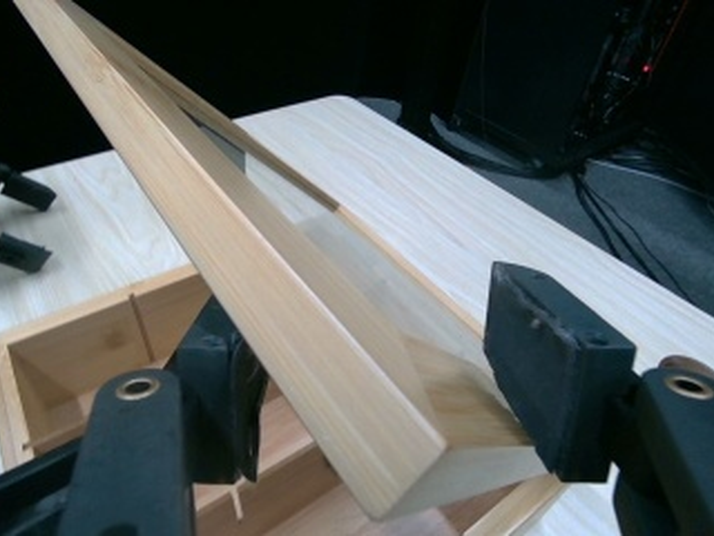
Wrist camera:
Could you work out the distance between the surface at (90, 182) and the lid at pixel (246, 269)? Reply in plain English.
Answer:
Close to 19.9 inches.
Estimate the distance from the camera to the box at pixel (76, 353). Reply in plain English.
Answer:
It's 11.2 inches away.
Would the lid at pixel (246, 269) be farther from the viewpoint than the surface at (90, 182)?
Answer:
No.
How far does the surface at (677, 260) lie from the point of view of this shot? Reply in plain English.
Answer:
I'd estimate 57.1 inches.
